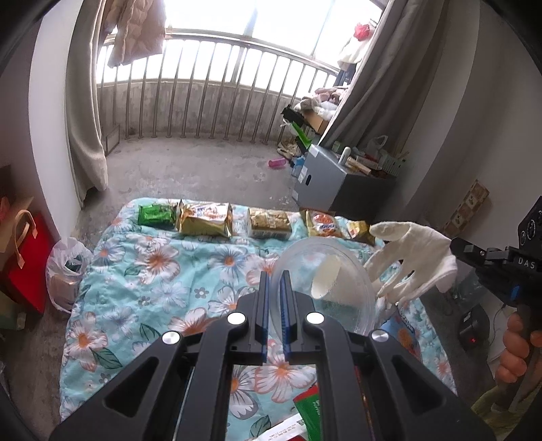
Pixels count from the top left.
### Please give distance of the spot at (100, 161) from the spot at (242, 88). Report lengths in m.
1.44m.

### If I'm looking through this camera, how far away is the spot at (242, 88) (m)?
1.66m.

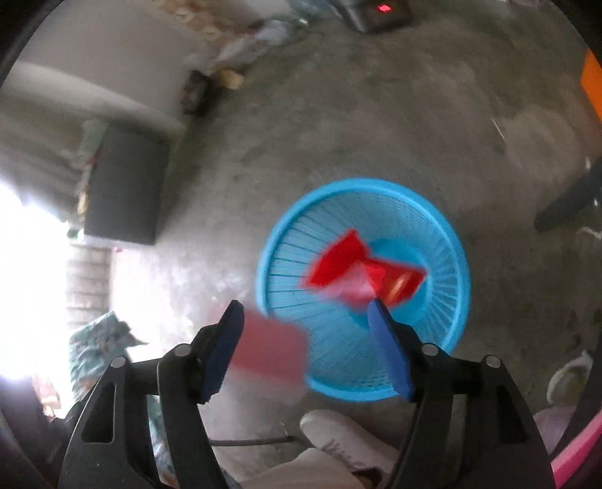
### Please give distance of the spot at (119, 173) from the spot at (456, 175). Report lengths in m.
1.28m.

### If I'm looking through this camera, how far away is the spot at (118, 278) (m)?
1.37m.

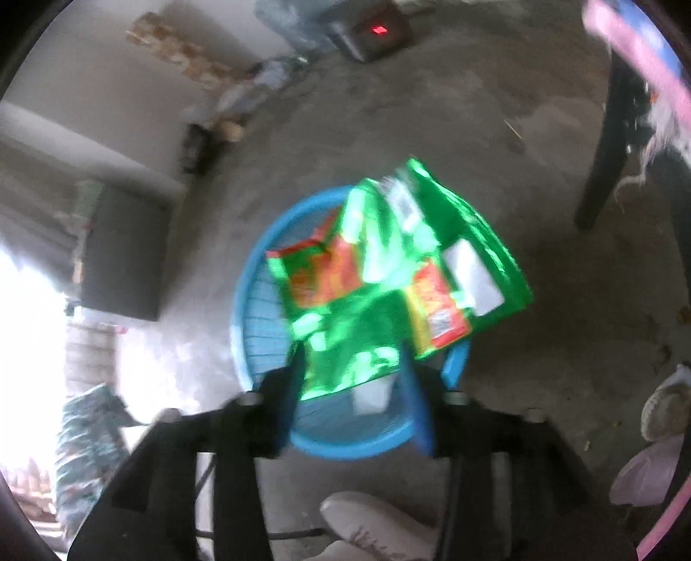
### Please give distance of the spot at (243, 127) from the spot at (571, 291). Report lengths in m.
1.16m.

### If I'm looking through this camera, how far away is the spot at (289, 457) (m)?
0.47m.

